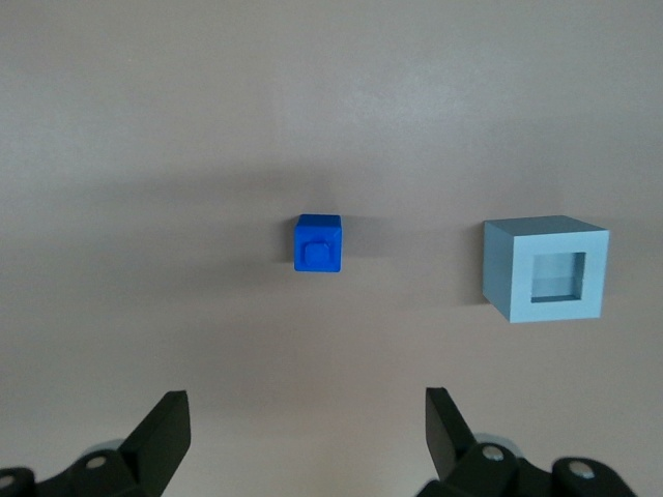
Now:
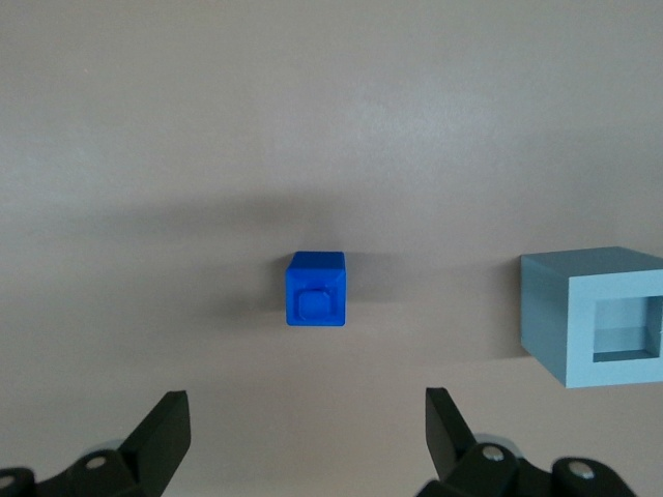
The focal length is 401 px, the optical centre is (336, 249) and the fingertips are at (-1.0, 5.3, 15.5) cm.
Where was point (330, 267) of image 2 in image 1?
[330, 225]
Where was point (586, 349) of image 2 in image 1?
[526, 293]
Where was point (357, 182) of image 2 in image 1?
[353, 158]
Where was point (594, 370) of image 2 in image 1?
[531, 309]
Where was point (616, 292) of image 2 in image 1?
[551, 248]
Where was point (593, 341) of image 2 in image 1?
[531, 286]
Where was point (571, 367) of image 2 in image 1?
[514, 306]
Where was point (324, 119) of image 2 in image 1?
[326, 105]
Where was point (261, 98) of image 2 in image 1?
[275, 86]
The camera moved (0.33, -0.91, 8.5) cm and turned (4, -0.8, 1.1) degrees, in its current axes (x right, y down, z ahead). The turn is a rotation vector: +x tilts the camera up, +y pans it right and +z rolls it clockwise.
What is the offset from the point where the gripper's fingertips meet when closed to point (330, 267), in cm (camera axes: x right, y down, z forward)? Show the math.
Same point in image 1: (330, 225)
Lens distortion: small, but the parallax is too slight for a reliable depth
Estimated depth ≈ 31.3 cm
Right of the camera = (x − centre x) × depth ÷ focal length = (330 − 336) × 31.3 ÷ 401 = -0.5 cm
Down from the camera = (y − centre y) × depth ÷ focal length = (267 − 249) × 31.3 ÷ 401 = 1.4 cm
From the fingertips = (right, down, depth) − fingertips = (-0.5, 1.4, 31.3) − (-1.0, 5.3, 15.5) = (0.5, -3.9, 15.8) cm
Would the fingertips close on that exact spot? no
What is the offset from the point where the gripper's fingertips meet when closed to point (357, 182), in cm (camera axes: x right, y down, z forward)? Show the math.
Same point in image 1: (353, 158)
Lens distortion: small
Without the rotation = (353, 158) rotated by (-4, 0.8, -1.1) degrees = (357, 187)
Shift in y = 187 − 182 = 5 px, too small to triangulate
Estimated depth ≈ 35.5 cm
Right of the camera = (x − centre x) × depth ÷ focal length = (357 − 336) × 35.5 ÷ 401 = 1.9 cm
Down from the camera = (y − centre y) × depth ÷ focal length = (182 − 249) × 35.5 ÷ 401 = -5.9 cm
From the fingertips = (right, down, depth) − fingertips = (1.9, -5.9, 35.5) − (-1.0, 5.3, 15.5) = (2.9, -11.2, 20.0) cm
Would the fingertips close on that exact spot? no
